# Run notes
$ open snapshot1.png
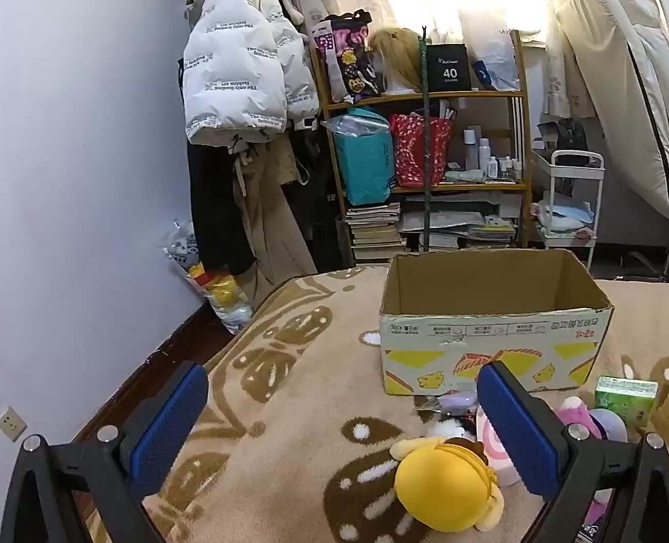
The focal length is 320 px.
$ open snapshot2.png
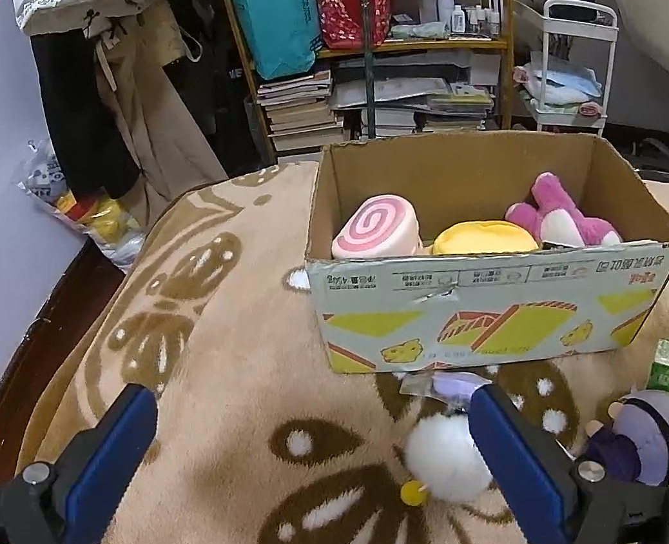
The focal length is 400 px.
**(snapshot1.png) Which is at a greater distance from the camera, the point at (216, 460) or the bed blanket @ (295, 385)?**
the bed blanket @ (295, 385)

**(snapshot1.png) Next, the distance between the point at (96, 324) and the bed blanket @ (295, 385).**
88.5 centimetres

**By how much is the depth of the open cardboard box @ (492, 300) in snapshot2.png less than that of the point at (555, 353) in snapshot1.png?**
4.6 centimetres

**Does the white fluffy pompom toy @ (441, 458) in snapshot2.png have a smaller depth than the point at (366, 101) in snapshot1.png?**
yep

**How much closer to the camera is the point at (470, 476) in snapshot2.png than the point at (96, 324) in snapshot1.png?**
65.9 centimetres

